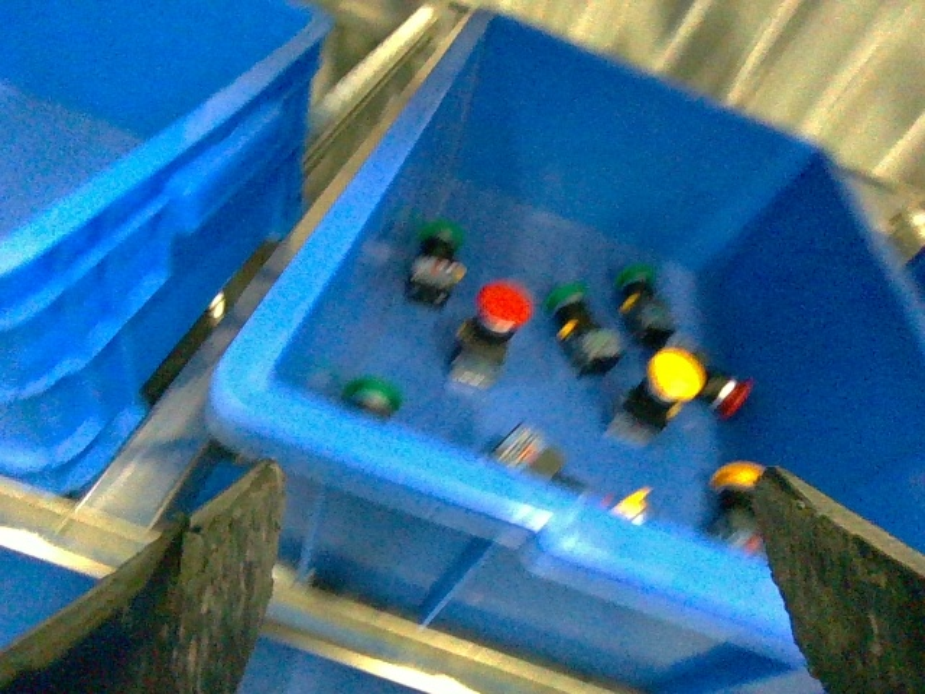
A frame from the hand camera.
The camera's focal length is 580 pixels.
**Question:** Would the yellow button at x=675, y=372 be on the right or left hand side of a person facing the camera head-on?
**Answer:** left

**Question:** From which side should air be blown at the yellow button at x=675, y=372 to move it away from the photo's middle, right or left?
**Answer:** left

